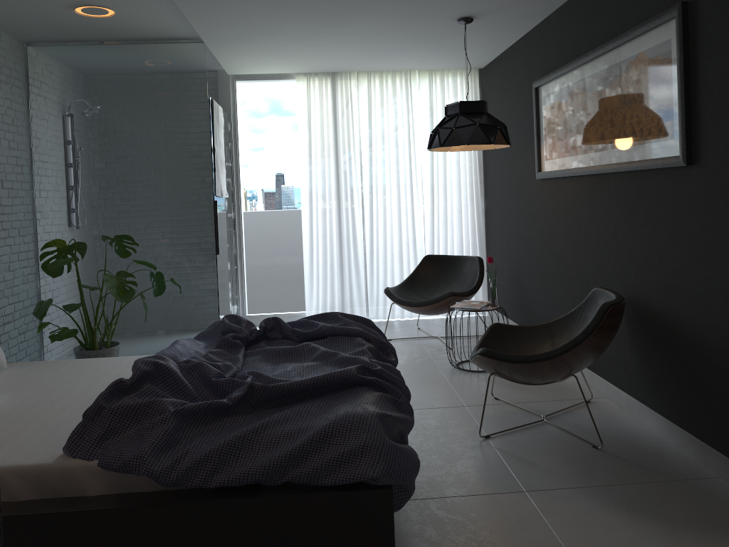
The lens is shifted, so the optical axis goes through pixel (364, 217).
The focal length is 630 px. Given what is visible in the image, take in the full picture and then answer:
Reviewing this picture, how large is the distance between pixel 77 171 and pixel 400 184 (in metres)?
2.95

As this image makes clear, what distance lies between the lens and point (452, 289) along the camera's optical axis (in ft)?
18.4

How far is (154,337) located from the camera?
5.05 meters

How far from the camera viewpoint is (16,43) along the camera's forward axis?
4.78m

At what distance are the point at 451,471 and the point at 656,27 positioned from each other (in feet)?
7.54

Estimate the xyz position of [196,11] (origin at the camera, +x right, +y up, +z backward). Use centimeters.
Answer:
(-107, 132, -402)

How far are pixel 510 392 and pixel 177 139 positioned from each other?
3145 millimetres

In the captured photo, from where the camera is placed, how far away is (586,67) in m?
3.83

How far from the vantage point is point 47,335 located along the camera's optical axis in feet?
16.4

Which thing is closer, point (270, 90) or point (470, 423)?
point (470, 423)

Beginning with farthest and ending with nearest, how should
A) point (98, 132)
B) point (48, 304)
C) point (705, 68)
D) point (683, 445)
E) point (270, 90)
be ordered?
1. point (270, 90)
2. point (98, 132)
3. point (48, 304)
4. point (683, 445)
5. point (705, 68)

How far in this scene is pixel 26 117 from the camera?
16.1 ft

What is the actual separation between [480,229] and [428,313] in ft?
4.84

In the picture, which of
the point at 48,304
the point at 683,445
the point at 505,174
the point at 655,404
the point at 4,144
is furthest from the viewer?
the point at 505,174

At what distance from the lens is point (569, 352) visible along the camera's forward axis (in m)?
3.01

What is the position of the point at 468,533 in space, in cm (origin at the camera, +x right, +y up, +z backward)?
(38, -116, -231)

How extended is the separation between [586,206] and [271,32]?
252 centimetres

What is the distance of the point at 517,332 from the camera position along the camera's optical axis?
12.3 ft

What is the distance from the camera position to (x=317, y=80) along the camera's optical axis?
6240 mm

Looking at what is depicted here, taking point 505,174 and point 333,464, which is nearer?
point 333,464

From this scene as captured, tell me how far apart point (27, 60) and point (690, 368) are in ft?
16.4

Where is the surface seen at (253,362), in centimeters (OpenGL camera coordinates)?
(-51, -66, -287)

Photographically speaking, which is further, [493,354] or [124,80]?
[124,80]
